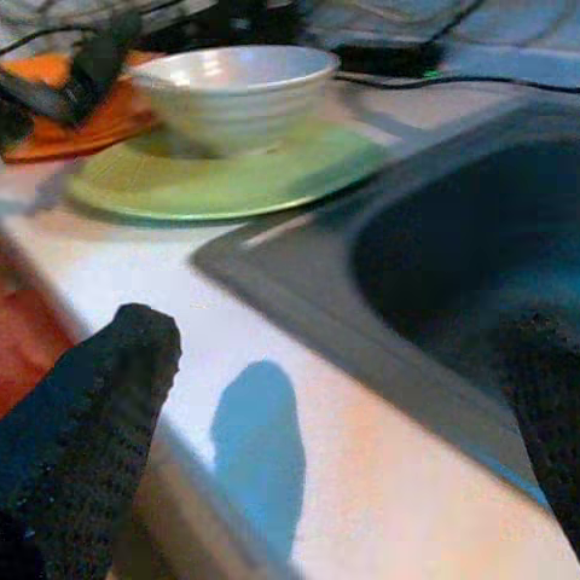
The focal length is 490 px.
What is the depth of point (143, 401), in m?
0.084
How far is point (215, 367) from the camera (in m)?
0.206
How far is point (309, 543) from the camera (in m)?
0.143
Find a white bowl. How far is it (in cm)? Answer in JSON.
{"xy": [236, 90], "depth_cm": 32.2}
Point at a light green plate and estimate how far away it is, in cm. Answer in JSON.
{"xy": [233, 177], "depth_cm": 35.5}
